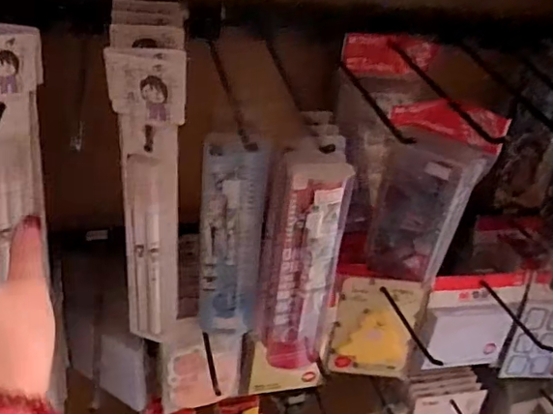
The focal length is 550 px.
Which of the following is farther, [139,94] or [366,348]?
[366,348]

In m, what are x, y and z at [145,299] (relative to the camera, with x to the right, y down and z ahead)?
(-0.101, 0.071, 0.420)

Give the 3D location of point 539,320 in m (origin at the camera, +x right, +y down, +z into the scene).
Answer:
(0.316, 0.136, 0.656)

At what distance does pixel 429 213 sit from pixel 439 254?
1.93 inches

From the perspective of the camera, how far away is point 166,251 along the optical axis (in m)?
0.403

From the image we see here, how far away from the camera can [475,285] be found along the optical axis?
1.965 ft

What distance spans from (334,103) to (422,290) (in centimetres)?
22.0

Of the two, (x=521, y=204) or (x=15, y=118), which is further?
(x=521, y=204)

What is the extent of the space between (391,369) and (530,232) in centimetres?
23.3

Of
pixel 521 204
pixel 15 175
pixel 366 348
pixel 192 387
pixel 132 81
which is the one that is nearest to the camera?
pixel 132 81

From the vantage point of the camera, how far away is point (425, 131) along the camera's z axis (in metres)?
0.473

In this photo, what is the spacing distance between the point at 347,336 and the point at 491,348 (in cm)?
19.1

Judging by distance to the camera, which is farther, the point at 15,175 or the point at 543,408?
the point at 543,408

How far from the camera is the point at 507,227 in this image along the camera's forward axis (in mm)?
702

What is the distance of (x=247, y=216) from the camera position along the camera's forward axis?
0.429 m

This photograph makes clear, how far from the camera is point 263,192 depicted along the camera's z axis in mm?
421

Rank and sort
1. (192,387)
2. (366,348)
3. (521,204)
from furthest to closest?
1. (521,204)
2. (366,348)
3. (192,387)

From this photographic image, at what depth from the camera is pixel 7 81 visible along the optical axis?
1.168 feet

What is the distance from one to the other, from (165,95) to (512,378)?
597mm

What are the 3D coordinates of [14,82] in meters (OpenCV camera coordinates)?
(-0.172, -0.082, 0.359)

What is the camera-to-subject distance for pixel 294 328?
0.449 meters

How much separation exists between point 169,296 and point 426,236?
258mm

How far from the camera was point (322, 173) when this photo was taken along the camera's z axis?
384 millimetres
